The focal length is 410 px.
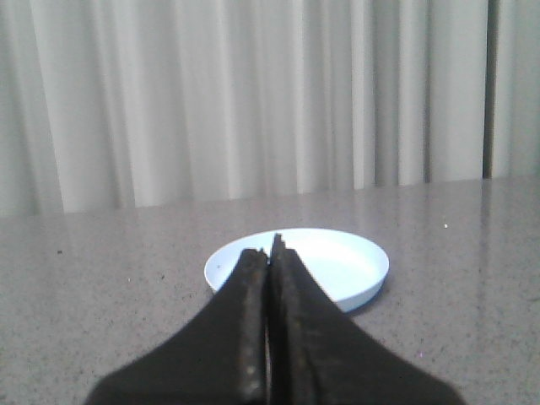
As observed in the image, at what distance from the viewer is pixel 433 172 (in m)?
0.81

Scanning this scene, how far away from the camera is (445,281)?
397 mm

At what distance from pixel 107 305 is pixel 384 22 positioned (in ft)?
2.10

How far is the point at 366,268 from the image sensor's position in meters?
0.43

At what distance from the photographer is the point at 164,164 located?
75.2cm

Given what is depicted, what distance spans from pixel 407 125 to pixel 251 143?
293 mm

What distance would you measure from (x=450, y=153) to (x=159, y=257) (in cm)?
57.9

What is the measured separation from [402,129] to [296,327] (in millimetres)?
754

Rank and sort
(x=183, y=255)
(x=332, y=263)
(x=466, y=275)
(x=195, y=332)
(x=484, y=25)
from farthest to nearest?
1. (x=484, y=25)
2. (x=183, y=255)
3. (x=332, y=263)
4. (x=466, y=275)
5. (x=195, y=332)

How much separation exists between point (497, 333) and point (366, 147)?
0.49 metres

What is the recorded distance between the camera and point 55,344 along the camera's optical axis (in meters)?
0.34

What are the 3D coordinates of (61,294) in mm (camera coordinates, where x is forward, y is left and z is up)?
(429, 216, -113)

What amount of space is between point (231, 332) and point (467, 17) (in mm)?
818

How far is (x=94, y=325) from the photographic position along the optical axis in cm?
36.4

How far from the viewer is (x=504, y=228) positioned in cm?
52.2

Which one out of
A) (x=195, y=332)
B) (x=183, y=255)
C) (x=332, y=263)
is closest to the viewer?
(x=195, y=332)

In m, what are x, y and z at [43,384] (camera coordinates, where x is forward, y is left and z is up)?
(0.290, 0.158, -0.140)

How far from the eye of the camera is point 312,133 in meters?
0.76

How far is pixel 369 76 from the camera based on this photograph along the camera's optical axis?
745 mm

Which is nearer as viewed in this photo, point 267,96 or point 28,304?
point 28,304

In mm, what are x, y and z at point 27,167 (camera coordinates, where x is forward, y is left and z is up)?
(749, 437, 29)

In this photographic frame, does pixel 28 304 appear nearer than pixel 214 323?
No

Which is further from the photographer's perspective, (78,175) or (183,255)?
(78,175)
